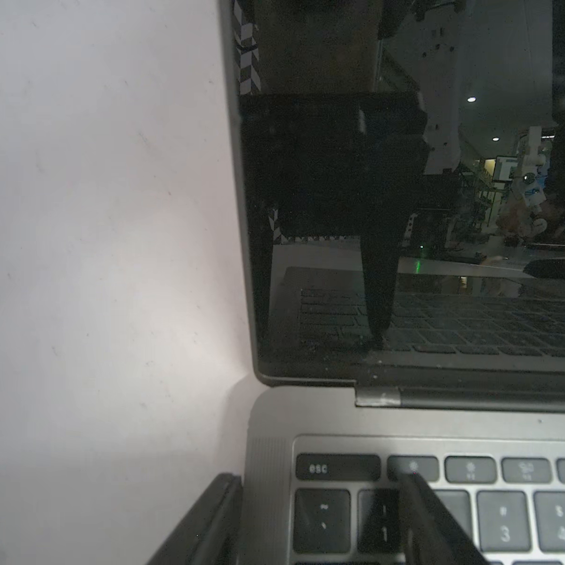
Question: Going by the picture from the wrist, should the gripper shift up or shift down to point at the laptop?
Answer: Up

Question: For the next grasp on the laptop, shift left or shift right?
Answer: Right

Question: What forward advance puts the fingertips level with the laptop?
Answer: 0.035 meters

